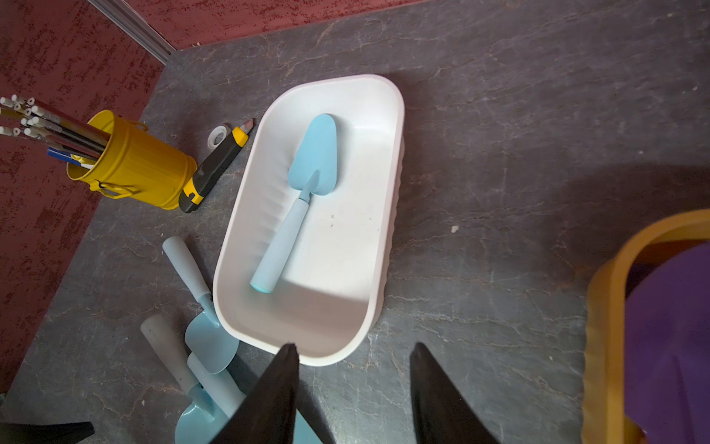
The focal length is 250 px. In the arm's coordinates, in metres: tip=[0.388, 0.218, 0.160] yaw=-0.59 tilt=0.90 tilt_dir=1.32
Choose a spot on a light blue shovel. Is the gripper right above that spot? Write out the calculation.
Light blue shovel: at (313, 158)
Going straight down, the gripper lands at: (415, 338)
Error right in the image ≈ -0.097 m
Error up in the image ≈ 0.179 m
Image right, in the arm's axes = (cos(yaw), sin(yaw)) = (cos(-0.59), sin(-0.59)) = (0.831, -0.556)
Image up, in the arm's axes = (-sin(yaw), cos(yaw)) = (0.556, 0.831)
Move = error right * image right + error up * image up = -0.097 * (0.831, -0.556) + 0.179 * (0.556, 0.831) = (0.019, 0.203) m
New position = tip + move = (0.388, 0.218) + (0.019, 0.203) = (0.407, 0.421) m
Length of the move = sqrt(0.019^2 + 0.203^2) = 0.204 m
Lined up (within 0.02 m)? 0.204 >= 0.02, so no
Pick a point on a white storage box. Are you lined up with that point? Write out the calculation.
White storage box: at (238, 231)
Going straight down, the gripper lands at: (415, 338)
Error right in the image ≈ -0.159 m
Error up in the image ≈ 0.092 m
Image right, in the arm's axes = (cos(yaw), sin(yaw)) = (cos(-0.59), sin(-0.59)) = (0.831, -0.556)
Image up, in the arm's axes = (-sin(yaw), cos(yaw)) = (0.556, 0.831)
Move = error right * image right + error up * image up = -0.159 * (0.831, -0.556) + 0.092 * (0.556, 0.831) = (-0.081, 0.165) m
New position = tip + move = (0.388, 0.218) + (-0.081, 0.165) = (0.307, 0.383) m
Length of the move = sqrt((-0.081)^2 + 0.165^2) = 0.184 m
Lined up (within 0.02 m)? 0.184 >= 0.02, so no
